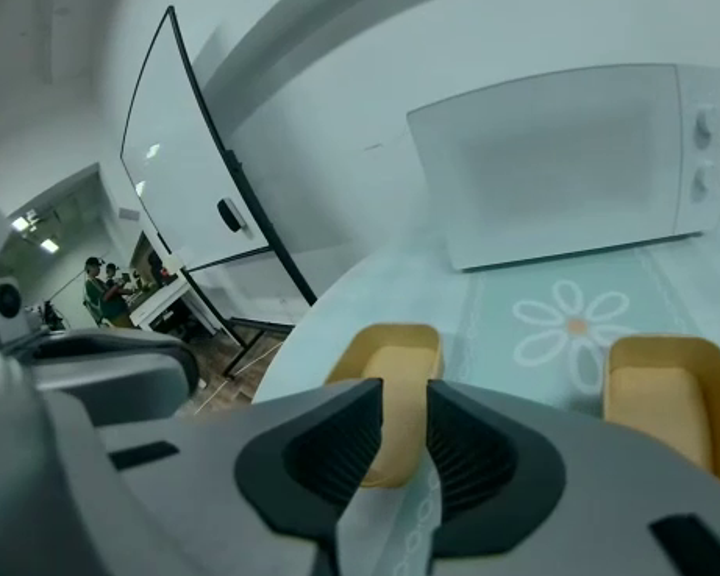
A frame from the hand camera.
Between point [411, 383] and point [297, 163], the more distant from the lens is point [297, 163].
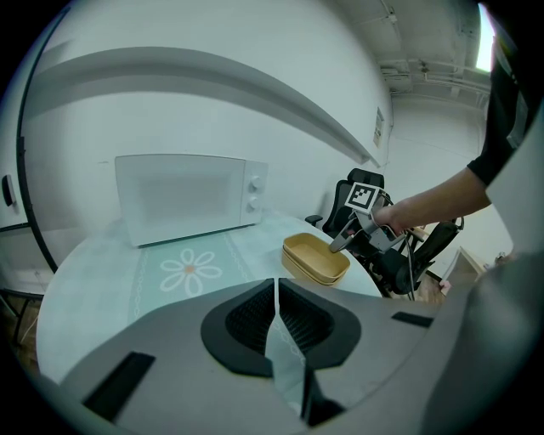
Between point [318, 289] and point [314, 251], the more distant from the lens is point [314, 251].
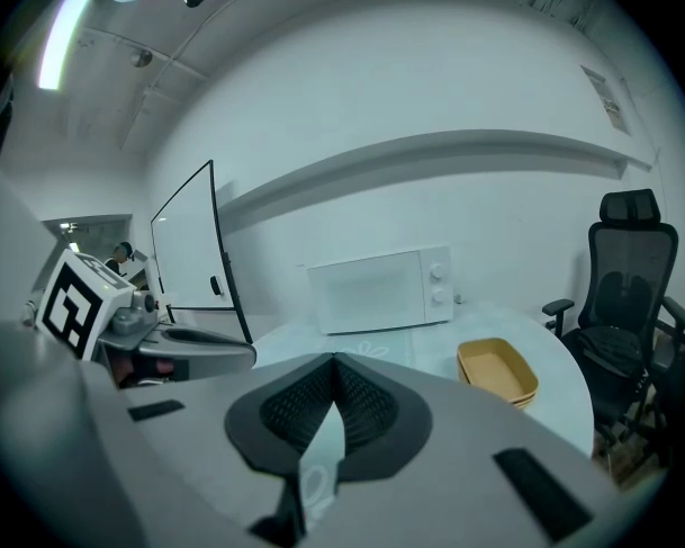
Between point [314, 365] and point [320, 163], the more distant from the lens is point [320, 163].
